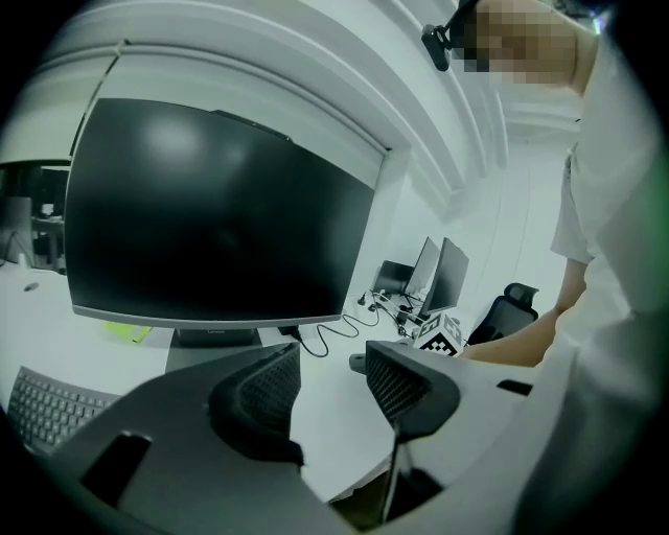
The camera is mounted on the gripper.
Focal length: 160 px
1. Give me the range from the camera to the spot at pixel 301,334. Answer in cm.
roughly 45.1 centimeters
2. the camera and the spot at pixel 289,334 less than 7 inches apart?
no
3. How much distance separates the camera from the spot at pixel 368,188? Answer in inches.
roughly 12.5 inches
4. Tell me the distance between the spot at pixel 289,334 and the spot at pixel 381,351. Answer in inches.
roughly 16.2 inches
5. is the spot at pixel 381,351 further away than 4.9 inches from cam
no
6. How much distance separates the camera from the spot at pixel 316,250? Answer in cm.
roughly 28.8 centimeters
